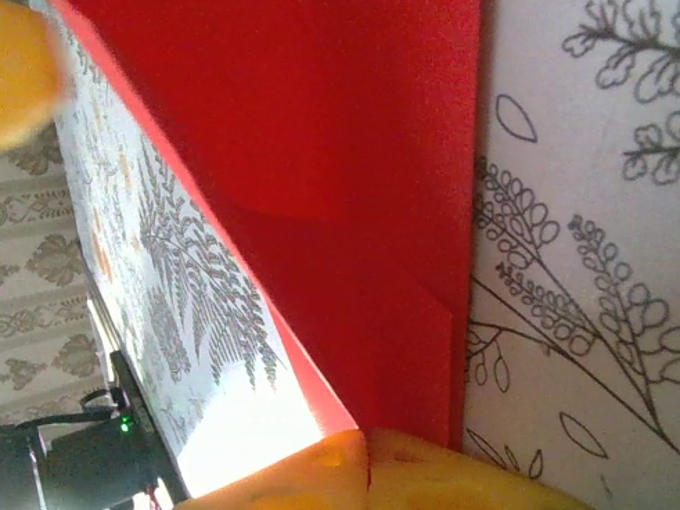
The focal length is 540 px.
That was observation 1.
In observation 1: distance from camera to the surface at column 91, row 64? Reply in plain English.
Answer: The camera is 28.4 cm from the surface at column 91, row 64.
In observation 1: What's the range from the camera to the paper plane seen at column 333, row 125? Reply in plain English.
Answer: Somewhere near 7.4 cm.
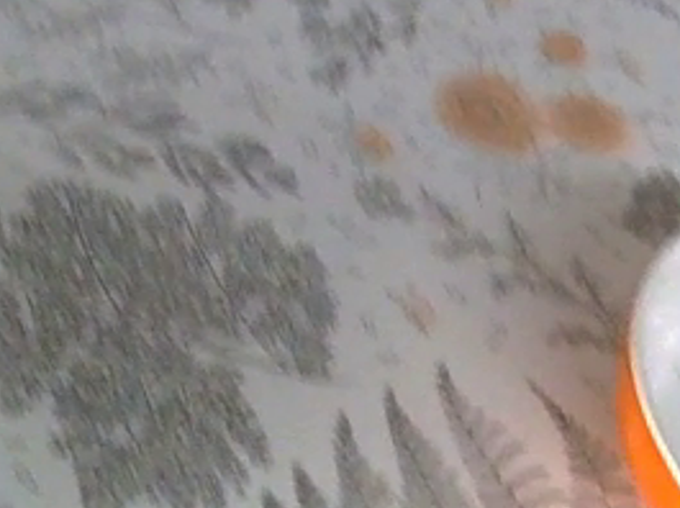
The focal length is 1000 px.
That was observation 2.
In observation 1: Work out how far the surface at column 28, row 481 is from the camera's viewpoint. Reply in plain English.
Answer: The depth is 36.8 cm.
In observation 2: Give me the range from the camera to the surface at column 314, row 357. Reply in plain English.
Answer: I'd say 31.2 cm.
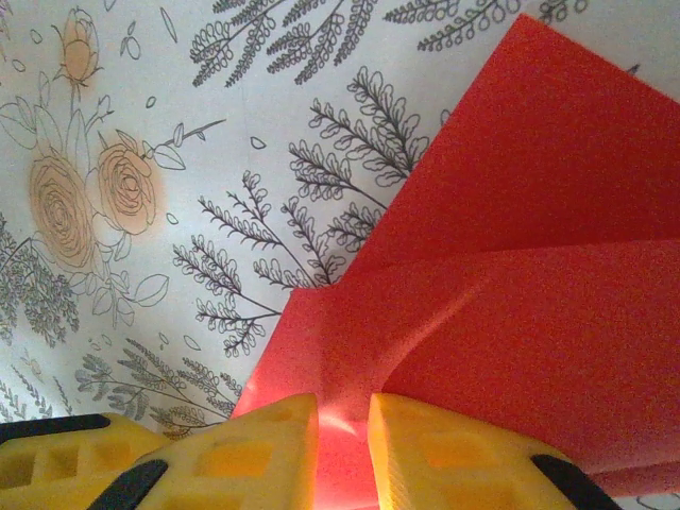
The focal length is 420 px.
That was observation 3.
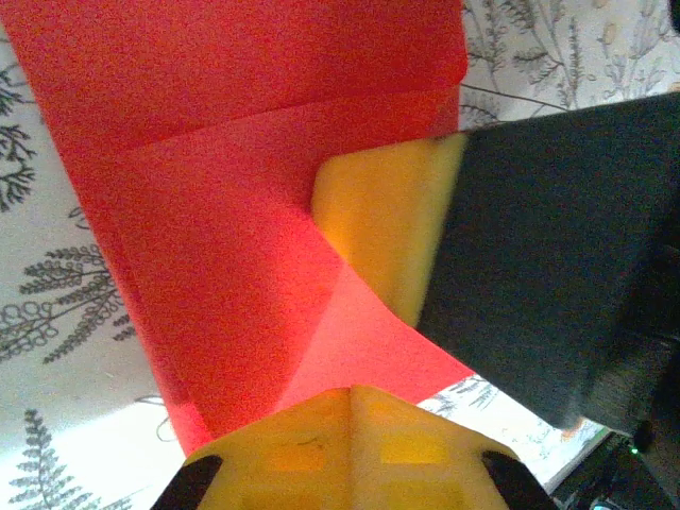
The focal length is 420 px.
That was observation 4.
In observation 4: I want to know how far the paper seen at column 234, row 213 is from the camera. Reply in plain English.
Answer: It's 8.9 cm away.
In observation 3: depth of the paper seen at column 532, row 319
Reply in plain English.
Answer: Close to 6.7 cm.
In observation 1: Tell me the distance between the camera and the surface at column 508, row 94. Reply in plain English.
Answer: 5.9 cm or so.
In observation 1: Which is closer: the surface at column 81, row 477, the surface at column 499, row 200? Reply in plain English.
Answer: The surface at column 499, row 200, by the look of it.
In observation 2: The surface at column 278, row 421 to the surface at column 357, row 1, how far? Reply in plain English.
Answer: About 18.2 cm apart.
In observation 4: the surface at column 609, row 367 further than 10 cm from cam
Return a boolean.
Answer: False
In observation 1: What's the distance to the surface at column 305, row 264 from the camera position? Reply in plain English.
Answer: 8.2 cm, roughly.
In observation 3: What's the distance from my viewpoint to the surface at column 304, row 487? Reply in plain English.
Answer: Looks like 6.9 cm.
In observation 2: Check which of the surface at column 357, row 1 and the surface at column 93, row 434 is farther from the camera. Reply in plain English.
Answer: Farther: the surface at column 357, row 1
